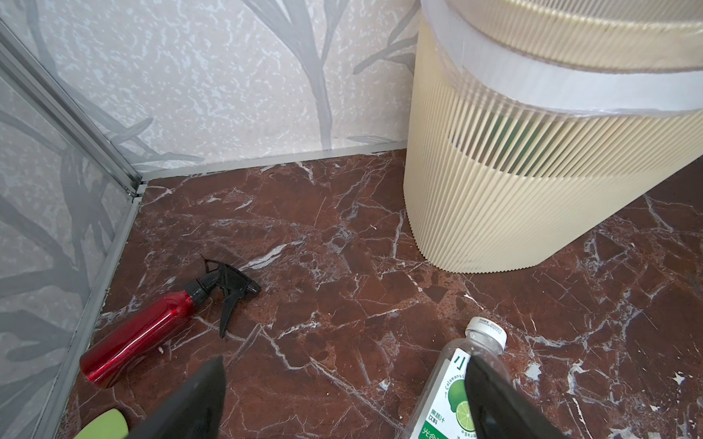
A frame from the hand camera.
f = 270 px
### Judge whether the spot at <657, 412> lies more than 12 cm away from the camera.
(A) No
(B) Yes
B

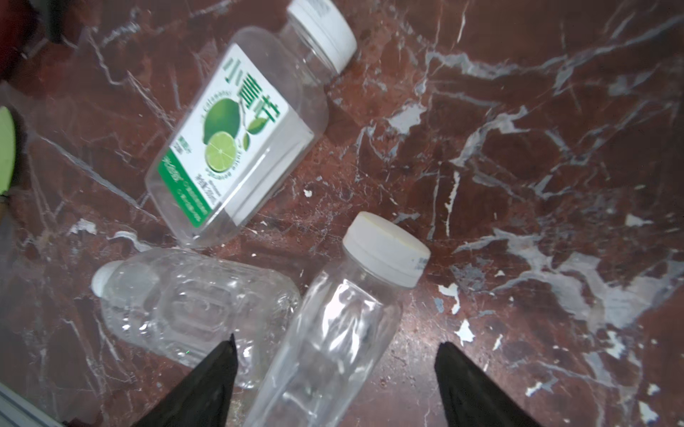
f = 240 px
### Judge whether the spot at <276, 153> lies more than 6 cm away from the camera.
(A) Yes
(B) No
A

